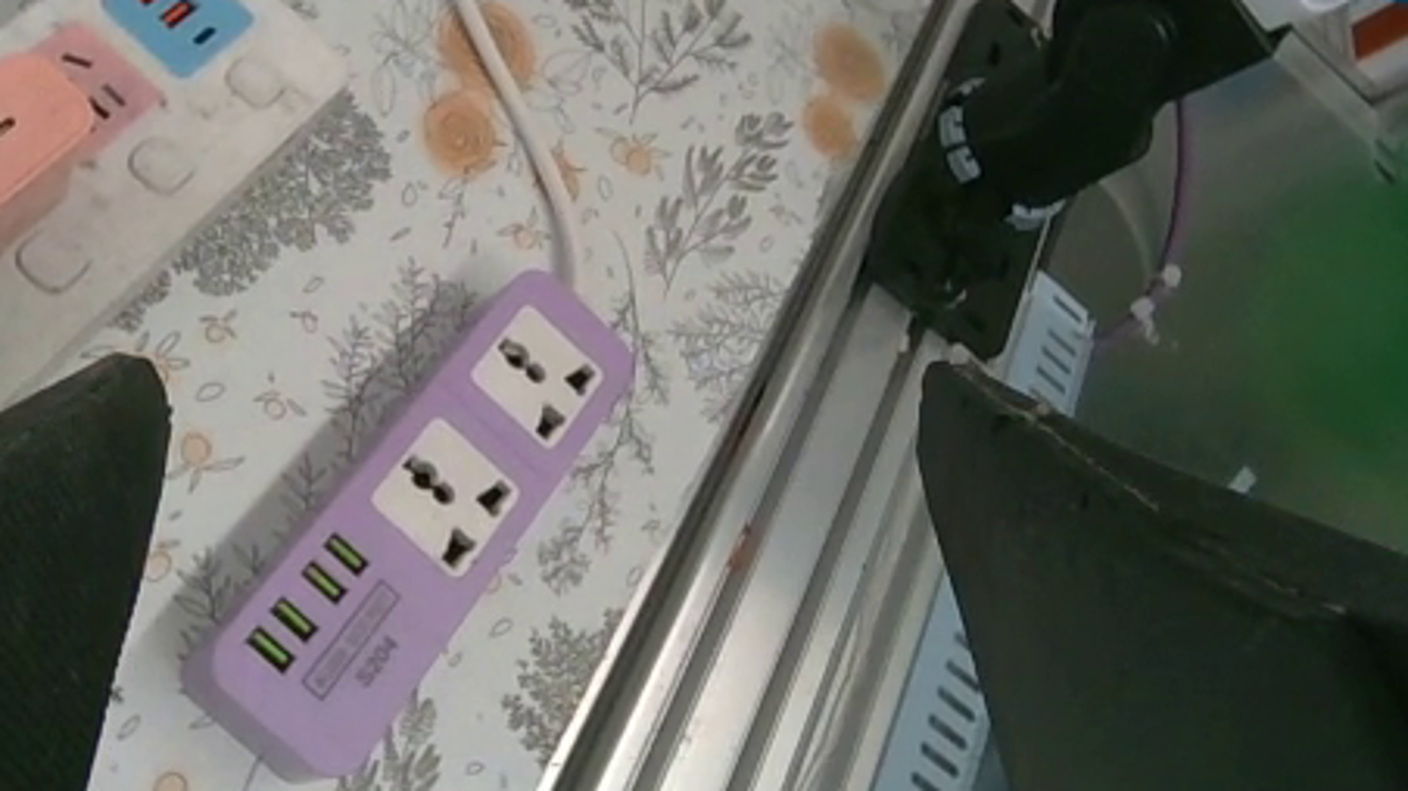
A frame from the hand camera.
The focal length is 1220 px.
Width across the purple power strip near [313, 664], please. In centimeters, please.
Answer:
4.8
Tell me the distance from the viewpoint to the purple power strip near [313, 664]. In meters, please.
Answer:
0.308
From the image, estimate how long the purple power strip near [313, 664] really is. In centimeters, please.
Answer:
16.0
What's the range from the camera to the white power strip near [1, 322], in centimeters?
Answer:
30.7
